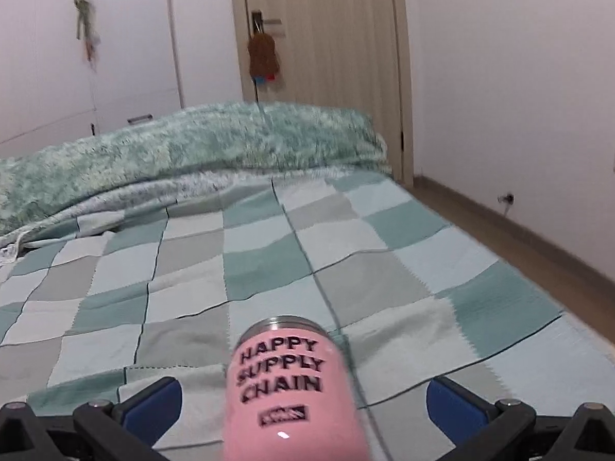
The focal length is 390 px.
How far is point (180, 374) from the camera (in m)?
0.300
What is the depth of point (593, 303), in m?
1.065
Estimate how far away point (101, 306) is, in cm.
41.2
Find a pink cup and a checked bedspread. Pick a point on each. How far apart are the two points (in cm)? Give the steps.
Pink cup: pixel (297, 405), depth ≈ 18.6 cm
Checked bedspread: pixel (215, 271), depth ≈ 45.2 cm
Gap in the image plane ≈ 13.0 cm
Depth gap = 45.2 − 18.6 = 26.6 cm
Distance = √(gap in the image plane² + depth gap²) = √(13.0² + 26.6²) = 29.6 cm
